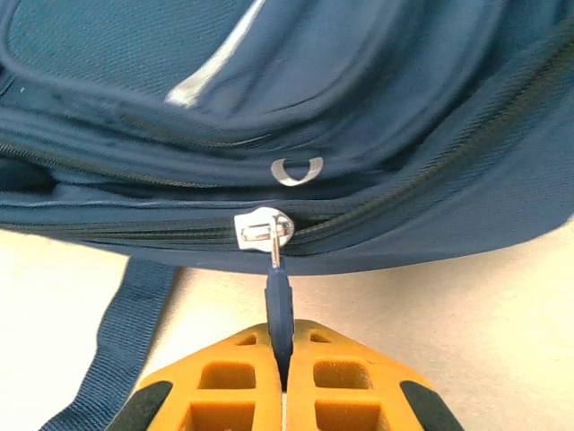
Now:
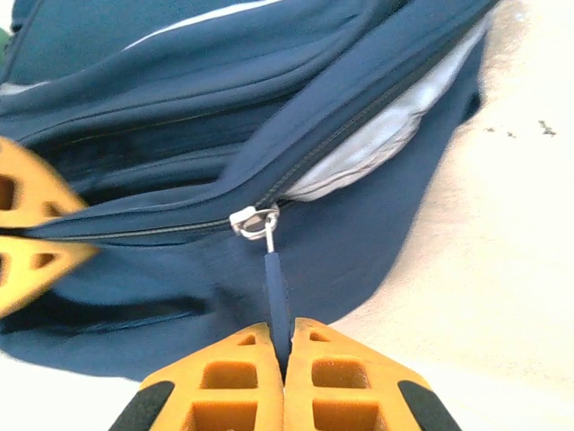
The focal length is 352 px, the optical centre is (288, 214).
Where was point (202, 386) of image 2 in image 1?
on the gripper
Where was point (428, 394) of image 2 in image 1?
on the gripper
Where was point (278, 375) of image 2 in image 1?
on the gripper
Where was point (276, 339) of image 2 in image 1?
on the gripper
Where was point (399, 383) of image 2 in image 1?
on the gripper
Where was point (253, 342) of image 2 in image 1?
on the gripper
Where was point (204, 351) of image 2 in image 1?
on the gripper
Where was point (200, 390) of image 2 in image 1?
on the gripper
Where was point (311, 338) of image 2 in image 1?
on the gripper
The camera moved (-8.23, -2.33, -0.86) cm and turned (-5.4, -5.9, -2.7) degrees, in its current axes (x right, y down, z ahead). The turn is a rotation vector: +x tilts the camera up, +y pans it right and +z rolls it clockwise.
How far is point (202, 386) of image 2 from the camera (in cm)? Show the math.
Same point in image 1: it moves with the camera, so can't triangulate
Depth by eye ~ 6.4 cm
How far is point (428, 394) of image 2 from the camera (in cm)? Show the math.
Same point in image 1: it moves with the camera, so can't triangulate
Depth by eye ~ 6.0 cm
